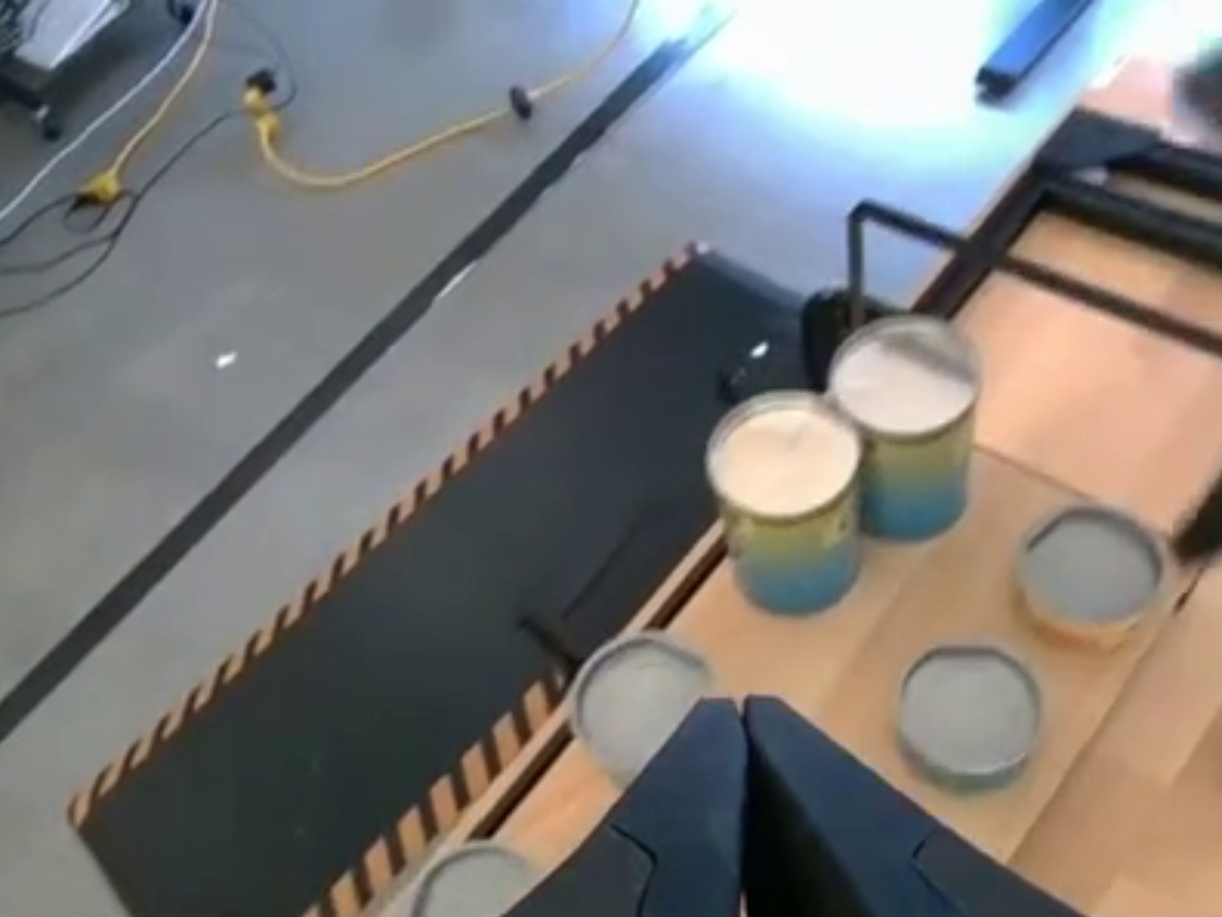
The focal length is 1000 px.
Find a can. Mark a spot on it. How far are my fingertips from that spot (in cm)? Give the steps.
Where the fingertips would meet: pixel (731, 740), depth ≈ 11.0 cm
Can: pixel (785, 458), depth ≈ 44.9 cm
Forward = object depth − fingertip depth = 44.9 − 11.0 = 33.9 cm
Right of the fingertips ≈ 5.6 cm
Down from the fingertips ≈ -6.7 cm
Straight-line distance = √(forward² + right² + down²) = √(33.9² + 5.6² + (-6.7)²) = 35.0 cm
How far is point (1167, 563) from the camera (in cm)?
45.5
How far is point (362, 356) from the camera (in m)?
2.011
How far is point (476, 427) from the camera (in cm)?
185.1
